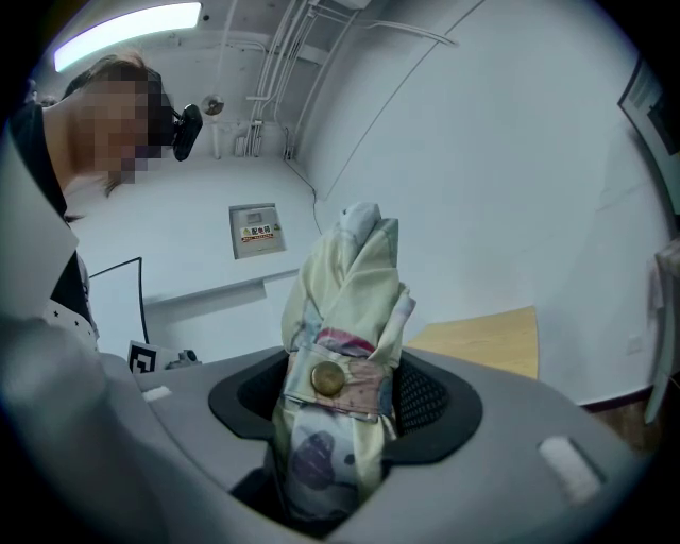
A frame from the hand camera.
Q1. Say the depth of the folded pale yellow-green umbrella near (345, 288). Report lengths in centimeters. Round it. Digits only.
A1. 8

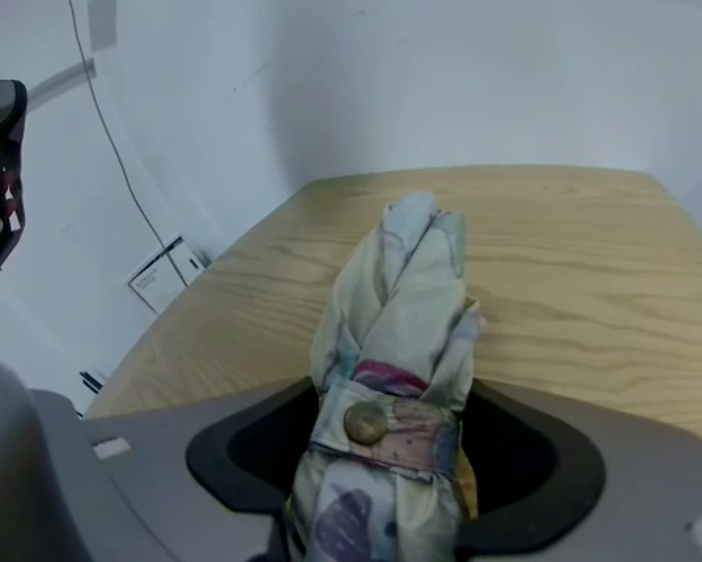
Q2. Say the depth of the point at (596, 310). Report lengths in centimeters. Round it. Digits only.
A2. 10

